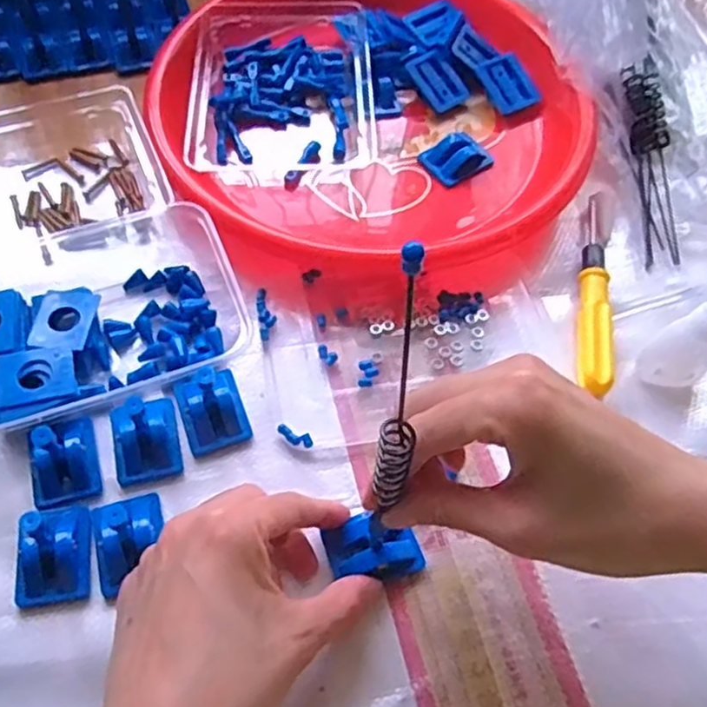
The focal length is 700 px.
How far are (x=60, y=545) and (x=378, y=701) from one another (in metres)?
0.163

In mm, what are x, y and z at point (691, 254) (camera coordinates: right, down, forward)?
(213, -63, 460)

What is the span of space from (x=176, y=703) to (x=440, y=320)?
0.250 metres

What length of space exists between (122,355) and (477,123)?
307 millimetres

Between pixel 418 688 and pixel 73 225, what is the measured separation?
0.339 metres

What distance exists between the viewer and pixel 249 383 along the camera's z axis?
39.6cm

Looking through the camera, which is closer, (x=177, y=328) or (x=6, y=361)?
(x=6, y=361)

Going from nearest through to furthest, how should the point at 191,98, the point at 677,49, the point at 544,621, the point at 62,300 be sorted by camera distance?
the point at 544,621
the point at 62,300
the point at 191,98
the point at 677,49

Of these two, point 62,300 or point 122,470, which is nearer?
point 122,470

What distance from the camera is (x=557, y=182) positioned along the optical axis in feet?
1.484

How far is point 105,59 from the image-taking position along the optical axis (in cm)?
52.4

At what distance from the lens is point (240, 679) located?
10.25 inches

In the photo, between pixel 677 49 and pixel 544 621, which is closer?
pixel 544 621

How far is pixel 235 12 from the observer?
51.9 centimetres

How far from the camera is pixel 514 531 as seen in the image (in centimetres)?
27.3

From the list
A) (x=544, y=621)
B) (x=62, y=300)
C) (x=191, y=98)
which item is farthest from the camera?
(x=191, y=98)

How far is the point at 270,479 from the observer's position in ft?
1.206

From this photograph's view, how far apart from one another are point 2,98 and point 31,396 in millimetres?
282

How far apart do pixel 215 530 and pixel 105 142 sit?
0.324m

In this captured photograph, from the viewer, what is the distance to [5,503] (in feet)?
1.150

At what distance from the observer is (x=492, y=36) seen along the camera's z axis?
54.7 cm

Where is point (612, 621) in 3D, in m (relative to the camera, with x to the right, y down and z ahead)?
(0.121, 0.126, 0.348)

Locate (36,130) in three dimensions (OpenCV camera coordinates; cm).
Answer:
(-23.0, -16.2, 48.4)
